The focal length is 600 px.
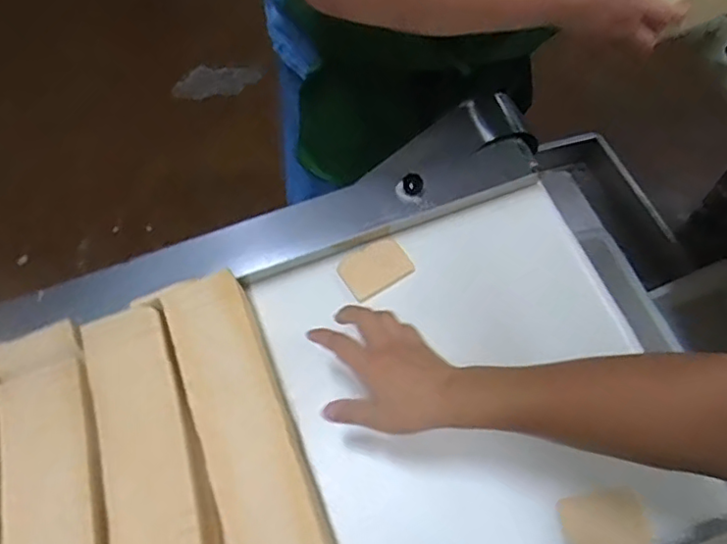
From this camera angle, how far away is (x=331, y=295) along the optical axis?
2.184 ft

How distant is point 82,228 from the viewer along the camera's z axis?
1.92 meters

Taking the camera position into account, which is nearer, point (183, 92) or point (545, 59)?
point (545, 59)

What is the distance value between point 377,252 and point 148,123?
5.671 ft

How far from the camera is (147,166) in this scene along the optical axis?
2007mm

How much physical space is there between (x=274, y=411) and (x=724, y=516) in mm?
419

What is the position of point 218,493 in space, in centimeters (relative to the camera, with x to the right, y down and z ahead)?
(-12.4, 19.1, 52.2)

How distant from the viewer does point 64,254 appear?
6.112 feet

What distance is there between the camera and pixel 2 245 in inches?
77.19

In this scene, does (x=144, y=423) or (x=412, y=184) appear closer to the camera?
(x=144, y=423)

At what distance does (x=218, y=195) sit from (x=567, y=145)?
1.08m

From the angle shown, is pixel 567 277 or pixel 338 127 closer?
pixel 567 277

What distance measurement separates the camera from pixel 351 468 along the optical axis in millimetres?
579

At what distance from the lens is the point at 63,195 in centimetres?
206.2

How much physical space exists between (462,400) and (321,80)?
499 millimetres

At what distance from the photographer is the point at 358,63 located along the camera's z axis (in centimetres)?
74.9

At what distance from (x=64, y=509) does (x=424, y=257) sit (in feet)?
1.39

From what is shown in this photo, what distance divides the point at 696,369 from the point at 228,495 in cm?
38.2

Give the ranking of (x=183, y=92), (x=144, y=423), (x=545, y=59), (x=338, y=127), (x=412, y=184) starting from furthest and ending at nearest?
(x=183, y=92)
(x=545, y=59)
(x=338, y=127)
(x=412, y=184)
(x=144, y=423)

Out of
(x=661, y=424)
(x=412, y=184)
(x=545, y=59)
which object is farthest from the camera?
(x=545, y=59)

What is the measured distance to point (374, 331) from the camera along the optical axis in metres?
0.54

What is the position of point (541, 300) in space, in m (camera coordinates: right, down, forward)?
(0.198, 0.032, 0.660)

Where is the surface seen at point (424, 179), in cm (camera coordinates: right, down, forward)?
(7.3, -10.8, 71.2)
